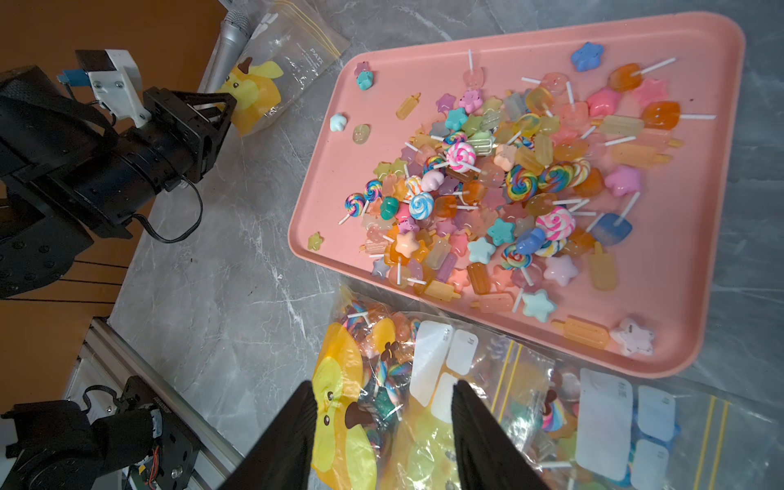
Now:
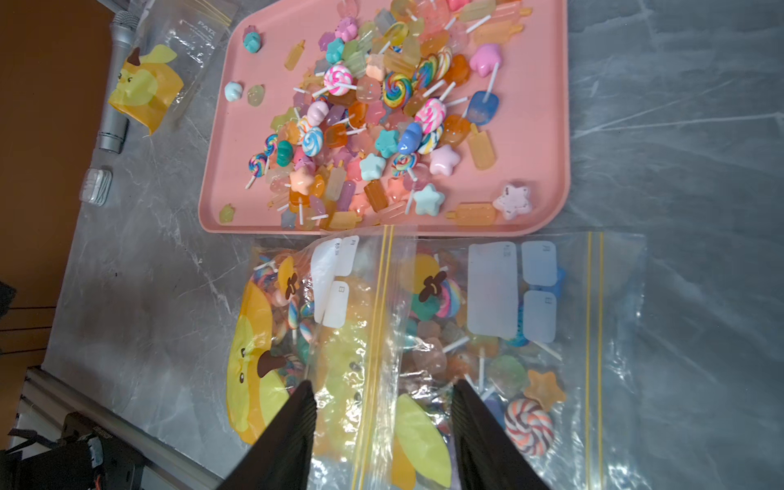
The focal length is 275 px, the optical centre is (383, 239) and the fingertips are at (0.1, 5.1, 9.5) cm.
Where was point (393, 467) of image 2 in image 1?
out of view
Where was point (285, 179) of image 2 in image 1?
[385, 232]
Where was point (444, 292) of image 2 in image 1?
[551, 410]
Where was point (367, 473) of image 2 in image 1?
out of view
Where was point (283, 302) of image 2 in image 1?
[371, 355]
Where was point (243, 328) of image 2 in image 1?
[331, 371]
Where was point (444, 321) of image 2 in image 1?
[540, 433]
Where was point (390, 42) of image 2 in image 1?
[521, 132]
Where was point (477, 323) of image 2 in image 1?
[586, 457]
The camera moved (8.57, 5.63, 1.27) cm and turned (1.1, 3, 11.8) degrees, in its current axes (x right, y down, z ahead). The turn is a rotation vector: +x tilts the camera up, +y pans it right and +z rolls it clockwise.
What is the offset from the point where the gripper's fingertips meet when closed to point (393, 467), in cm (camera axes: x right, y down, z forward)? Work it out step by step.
Same point in image 1: out of view, so can't triangulate
Depth by eye ≈ 16.7 cm
Right of the camera ≈ 0.6 cm
Down from the camera ≈ 12.9 cm
Offset = (right, down, depth) − fingertips = (0.6, 12.9, 16.7) − (0.1, 5.1, 9.5) = (0.5, 7.8, 7.2) cm
Between the fingers? no
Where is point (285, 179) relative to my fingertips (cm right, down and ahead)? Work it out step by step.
Same point in image 1: (385, 232)
Lens distortion: small
Corrected for the turn = (385, 232) rotated by (-1.1, -3, -11.8) degrees = (370, 238)
Shift in x = 370 − 285 = 85 px
Pixels from centre = 370 − 383 = -13 px
Depth = (focal length × move right − pixels from centre × move ahead) ÷ shift = (275 × 8.57 − (-13) × 1.27) ÷ 85 = (2356.75 − (-16.51)) ÷ 85 = 2373.26 ÷ 85 = 27.9 cm
Right of the camera ≈ -9.9 cm
Down from the camera ≈ -5.7 cm
Offset = (right, down, depth) − fingertips = (-9.9, -5.7, 27.9) − (0.1, 5.1, 9.5) = (-10.0, -10.8, 18.4) cm
Between the fingers? no
